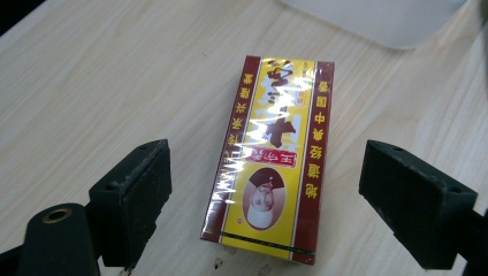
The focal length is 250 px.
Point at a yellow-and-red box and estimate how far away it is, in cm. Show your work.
Location: (268, 155)
Opposite edges: (257, 251), (278, 59)
Span in pixels = √((278 - 257)² + (251 - 59)²) = 193 px
Real span ≈ 11.8 cm
Distance = focal length × real span / span in pixels = 250 × 11.8 / 193 = 15.3 cm
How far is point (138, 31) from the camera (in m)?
0.23
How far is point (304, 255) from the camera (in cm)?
12.1
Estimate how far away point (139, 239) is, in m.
0.07
